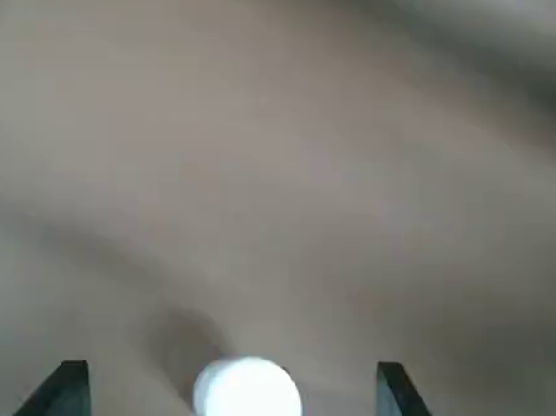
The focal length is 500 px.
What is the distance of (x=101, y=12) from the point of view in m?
0.571

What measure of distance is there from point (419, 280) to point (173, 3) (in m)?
0.435

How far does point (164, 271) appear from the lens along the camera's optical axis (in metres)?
0.482

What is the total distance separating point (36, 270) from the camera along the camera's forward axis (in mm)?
456

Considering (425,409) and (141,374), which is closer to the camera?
(425,409)

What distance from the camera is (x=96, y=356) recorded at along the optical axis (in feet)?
1.447

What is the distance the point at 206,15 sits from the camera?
1.970ft

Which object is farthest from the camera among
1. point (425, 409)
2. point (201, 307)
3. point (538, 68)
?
point (538, 68)

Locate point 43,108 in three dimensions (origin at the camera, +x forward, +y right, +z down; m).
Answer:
(0.514, -0.249, -0.105)

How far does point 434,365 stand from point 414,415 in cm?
43.5

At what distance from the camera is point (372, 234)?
1.789 ft

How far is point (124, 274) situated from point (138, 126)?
0.163 metres

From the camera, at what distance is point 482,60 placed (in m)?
0.672

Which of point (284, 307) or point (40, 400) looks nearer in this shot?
point (40, 400)

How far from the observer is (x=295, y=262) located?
0.515 m

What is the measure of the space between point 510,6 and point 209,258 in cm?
57.6

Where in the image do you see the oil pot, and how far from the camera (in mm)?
[252,410], 291 mm

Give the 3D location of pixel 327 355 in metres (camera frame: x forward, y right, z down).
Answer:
(0.489, 0.049, 0.146)
